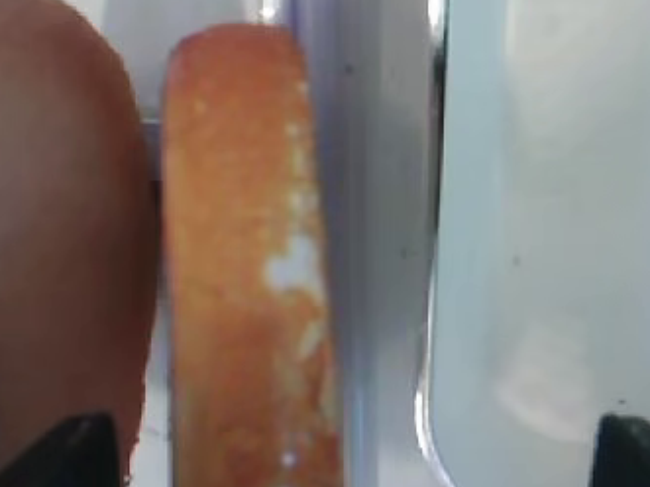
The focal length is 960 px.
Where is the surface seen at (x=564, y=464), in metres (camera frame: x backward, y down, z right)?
(-0.192, 0.044, 0.048)

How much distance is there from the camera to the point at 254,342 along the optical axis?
94 millimetres

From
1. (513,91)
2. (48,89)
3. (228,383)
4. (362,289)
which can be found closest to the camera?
(228,383)

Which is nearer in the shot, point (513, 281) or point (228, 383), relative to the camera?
point (228, 383)

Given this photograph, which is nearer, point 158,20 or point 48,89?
point 48,89

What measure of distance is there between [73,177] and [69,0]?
5.1 cm

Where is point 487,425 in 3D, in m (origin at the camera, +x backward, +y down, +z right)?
(-0.193, 0.036, 0.033)

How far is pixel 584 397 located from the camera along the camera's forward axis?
18.7 centimetres

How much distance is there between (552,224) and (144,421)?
9.7 centimetres

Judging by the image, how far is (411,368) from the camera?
0.630ft

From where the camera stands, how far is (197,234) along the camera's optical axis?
98 millimetres

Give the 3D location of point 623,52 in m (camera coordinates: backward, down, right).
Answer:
(-0.162, -0.032, 0.050)

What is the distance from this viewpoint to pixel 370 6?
167 millimetres

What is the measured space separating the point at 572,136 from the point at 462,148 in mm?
19

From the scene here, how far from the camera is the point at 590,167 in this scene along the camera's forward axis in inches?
6.70

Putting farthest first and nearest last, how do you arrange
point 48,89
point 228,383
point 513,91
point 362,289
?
1. point 362,289
2. point 513,91
3. point 48,89
4. point 228,383

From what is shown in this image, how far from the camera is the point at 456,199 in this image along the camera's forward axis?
0.579ft

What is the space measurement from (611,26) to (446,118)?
0.032m

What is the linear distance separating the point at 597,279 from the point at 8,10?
0.365 ft

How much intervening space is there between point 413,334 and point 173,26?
0.074 m

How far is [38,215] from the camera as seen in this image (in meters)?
0.134

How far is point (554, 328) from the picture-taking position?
0.183 meters

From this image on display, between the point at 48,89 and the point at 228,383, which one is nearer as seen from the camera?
the point at 228,383
